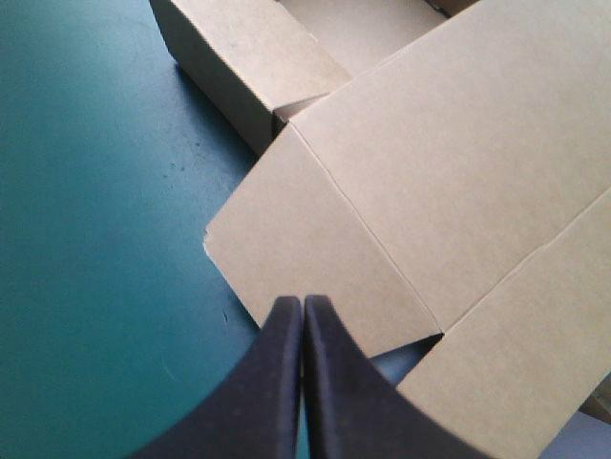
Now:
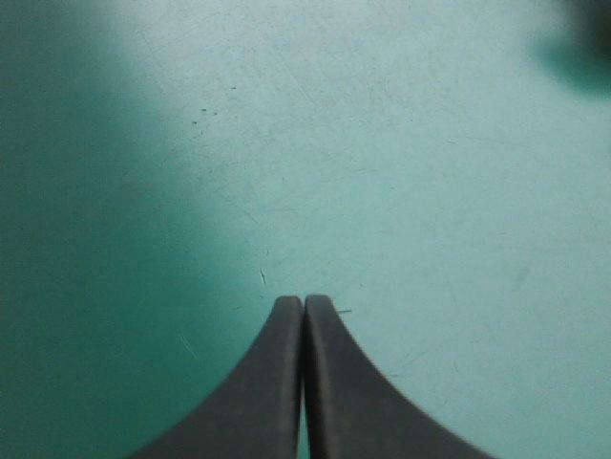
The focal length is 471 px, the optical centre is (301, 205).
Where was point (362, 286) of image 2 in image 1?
hidden
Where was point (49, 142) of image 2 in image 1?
[36, 190]
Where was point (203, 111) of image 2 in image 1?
[172, 165]
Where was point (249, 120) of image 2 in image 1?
[212, 177]
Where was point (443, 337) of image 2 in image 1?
hidden
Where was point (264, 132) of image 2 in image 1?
[225, 188]
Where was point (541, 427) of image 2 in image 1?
hidden
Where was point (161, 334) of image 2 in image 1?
[148, 363]
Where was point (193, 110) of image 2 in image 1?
[163, 164]
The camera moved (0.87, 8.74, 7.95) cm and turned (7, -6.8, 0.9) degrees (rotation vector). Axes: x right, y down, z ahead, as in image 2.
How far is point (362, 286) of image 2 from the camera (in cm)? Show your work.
Match in image 1: hidden, so can't triangulate
Depth by eye: about 26.3 cm
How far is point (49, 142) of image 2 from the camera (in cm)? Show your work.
Match in image 1: (36, 190)
Lens distortion: small
With the camera's turn undone = (36, 190) rotated by (-7, 6.8, -0.9) degrees = (105, 250)
Parallax in y = 250 - 142 = 108 px
Pixels from centre = 250 - 205 = 45 px
Depth = (focal length * move down - pixels from centre * move ahead) / parallax = (471 * 8.74 - 45 * 7.95) / 108 = (4116.54 - 357.75) / 108 = 3758.79 / 108 = 34.8 cm
